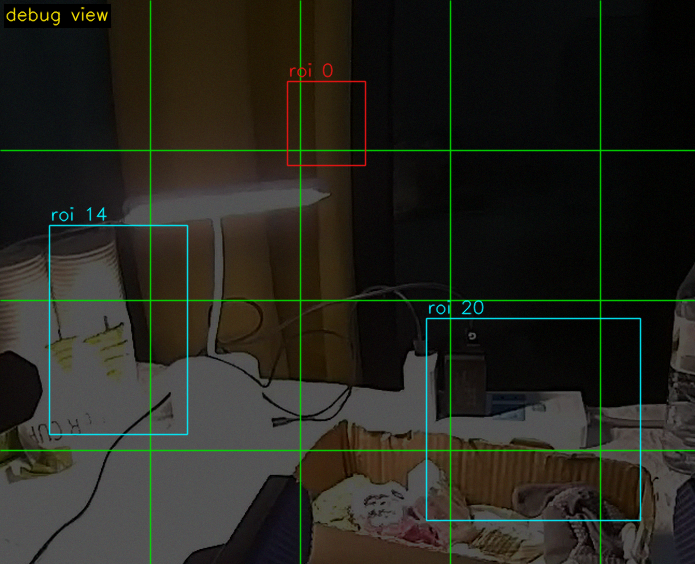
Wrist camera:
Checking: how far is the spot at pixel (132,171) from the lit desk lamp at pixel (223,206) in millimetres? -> 330
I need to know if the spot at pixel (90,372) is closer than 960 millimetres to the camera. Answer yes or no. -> yes
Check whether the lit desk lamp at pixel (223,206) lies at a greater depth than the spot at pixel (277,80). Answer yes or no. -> no
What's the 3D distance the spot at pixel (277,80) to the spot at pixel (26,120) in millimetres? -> 327
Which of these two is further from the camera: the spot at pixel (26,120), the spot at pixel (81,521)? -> spot at pixel (26,120)
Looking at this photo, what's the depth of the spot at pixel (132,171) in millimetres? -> 762
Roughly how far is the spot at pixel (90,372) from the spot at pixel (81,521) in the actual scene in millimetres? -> 143
